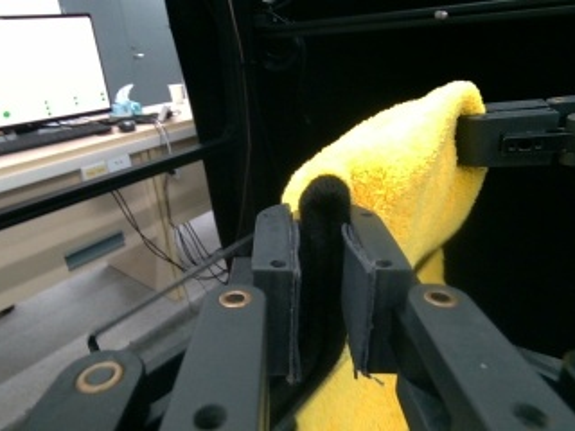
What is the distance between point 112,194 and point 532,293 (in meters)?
1.322

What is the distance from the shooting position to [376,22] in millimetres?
994

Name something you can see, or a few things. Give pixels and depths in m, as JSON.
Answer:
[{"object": "pinched yellow towel", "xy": [396, 180], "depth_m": 0.120}]

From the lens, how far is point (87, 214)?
4.150 ft

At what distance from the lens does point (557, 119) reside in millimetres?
166

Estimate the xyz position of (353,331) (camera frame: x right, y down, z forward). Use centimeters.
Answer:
(1.4, 2.5, 8.3)

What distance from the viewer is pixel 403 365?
0.072 m

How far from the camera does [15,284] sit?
3.780 ft

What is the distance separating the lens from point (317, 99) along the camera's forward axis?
4.145 feet

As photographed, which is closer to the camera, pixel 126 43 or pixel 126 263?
pixel 126 263

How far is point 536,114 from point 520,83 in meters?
0.880

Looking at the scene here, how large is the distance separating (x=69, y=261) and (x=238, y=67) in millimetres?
838

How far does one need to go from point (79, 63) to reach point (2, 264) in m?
0.769

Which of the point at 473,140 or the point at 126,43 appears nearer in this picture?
the point at 473,140

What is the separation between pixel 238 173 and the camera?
131.6cm

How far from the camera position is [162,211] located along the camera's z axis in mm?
1457

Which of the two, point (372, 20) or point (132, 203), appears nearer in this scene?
point (372, 20)

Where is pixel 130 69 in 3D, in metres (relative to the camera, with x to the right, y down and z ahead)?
(-1.742, -1.624, 4.230)
